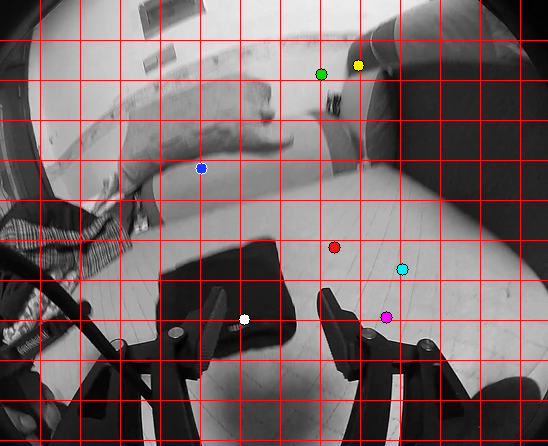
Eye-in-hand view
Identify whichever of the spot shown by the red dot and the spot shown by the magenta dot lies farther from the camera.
The spot shown by the red dot

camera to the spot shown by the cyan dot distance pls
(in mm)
269 millimeters

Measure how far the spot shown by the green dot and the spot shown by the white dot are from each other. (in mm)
975 millimeters

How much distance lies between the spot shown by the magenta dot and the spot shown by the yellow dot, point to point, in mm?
879 millimeters

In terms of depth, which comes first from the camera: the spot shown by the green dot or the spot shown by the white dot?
The spot shown by the white dot

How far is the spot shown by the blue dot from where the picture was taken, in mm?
657 millimeters

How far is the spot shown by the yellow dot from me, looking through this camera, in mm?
570 millimeters

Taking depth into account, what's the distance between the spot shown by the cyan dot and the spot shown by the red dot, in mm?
128 millimeters

